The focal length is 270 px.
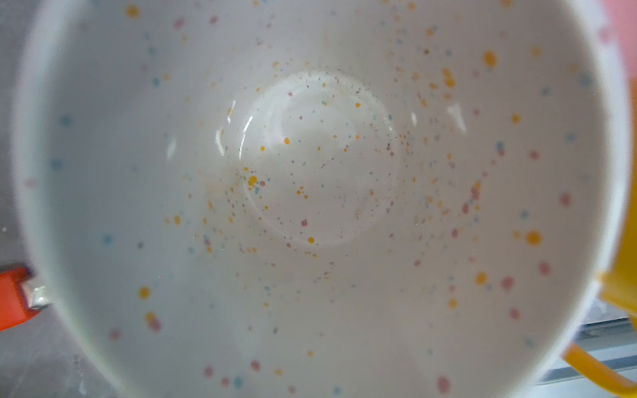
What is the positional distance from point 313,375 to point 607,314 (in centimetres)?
24.2

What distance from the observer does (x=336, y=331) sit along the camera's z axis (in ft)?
0.267

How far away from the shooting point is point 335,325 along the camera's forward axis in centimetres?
8.4

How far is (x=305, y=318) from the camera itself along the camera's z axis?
8.6 centimetres

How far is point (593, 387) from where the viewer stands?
201mm

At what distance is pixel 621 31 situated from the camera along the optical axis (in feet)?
0.505

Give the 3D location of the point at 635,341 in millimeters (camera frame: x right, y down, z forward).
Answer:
(237, 99, 201)

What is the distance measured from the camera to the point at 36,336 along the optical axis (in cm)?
17.2

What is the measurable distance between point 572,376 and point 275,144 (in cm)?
26.5

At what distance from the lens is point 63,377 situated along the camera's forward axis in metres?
0.177

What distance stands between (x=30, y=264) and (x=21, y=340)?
46 mm

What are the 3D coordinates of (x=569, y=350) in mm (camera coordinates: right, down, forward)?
(119, 67, 128)

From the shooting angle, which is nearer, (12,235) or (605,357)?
(12,235)

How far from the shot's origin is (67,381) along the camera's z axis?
0.178 meters

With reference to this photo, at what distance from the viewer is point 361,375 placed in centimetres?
6.8

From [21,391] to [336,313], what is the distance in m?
0.225

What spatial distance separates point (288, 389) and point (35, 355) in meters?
0.206

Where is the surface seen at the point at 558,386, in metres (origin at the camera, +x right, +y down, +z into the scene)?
(0.177, 0.128, 0.200)

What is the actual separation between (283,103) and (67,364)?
0.670ft
